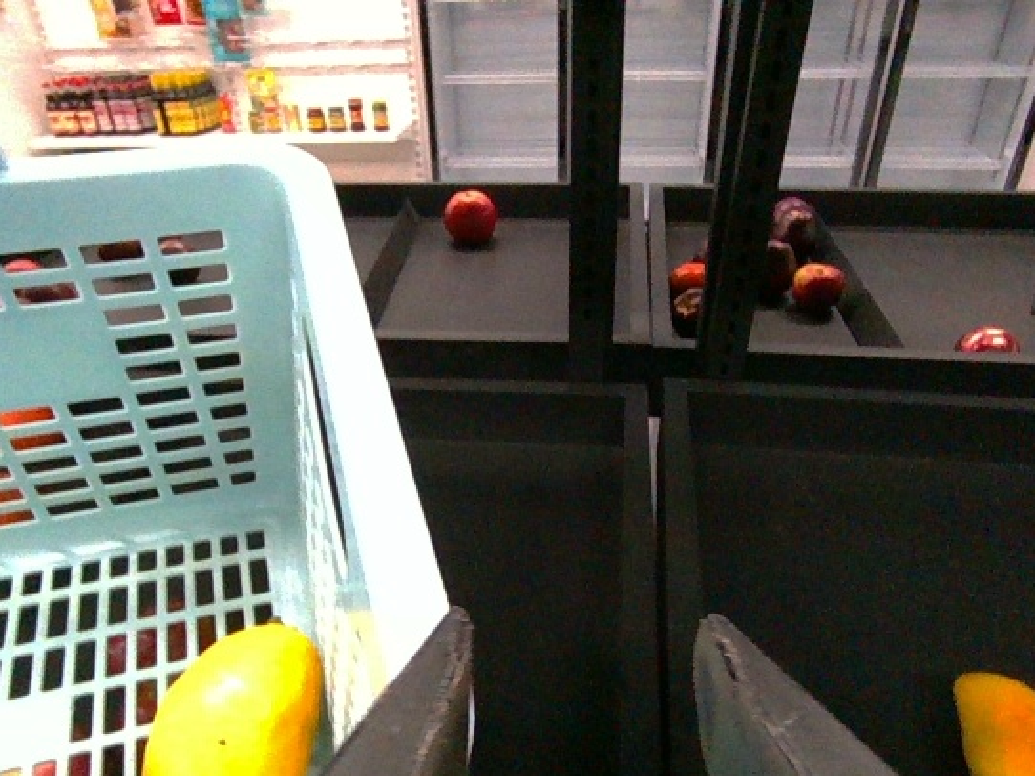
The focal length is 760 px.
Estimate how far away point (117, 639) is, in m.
0.369
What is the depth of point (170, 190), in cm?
30.0
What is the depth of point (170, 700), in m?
0.304
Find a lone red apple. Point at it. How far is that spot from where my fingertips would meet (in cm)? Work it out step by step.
Where the fingertips would meet: at (579, 638), depth: about 10.0 cm
Lone red apple: at (466, 215), depth: about 143.2 cm
Ahead = object depth - fingertip depth = 143.2 - 10.0 = 133.2 cm
Right of the fingertips: about -10.8 cm
Down from the fingertips: about -49.9 cm
Straight-line distance = sqrt(ahead^2 + right^2 + down^2) = sqrt(133.2^2 + (-10.8)^2 + (-49.9)^2) = 142.6 cm
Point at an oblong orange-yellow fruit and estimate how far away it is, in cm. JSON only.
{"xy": [1026, 755], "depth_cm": 48.3}
